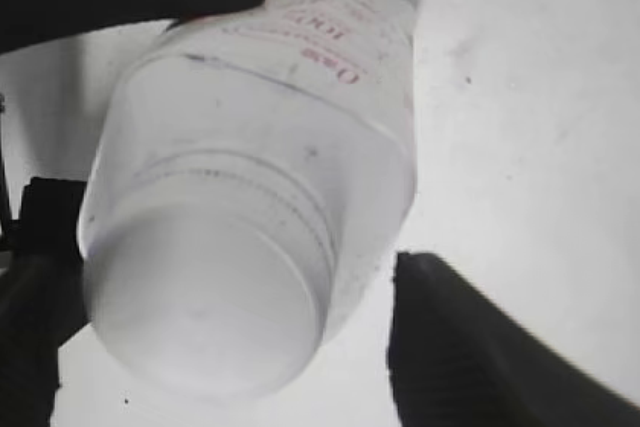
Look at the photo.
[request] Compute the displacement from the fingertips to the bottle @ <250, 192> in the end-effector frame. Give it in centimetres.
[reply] Right 0.4 centimetres, up 2.1 centimetres, forward 0.1 centimetres.
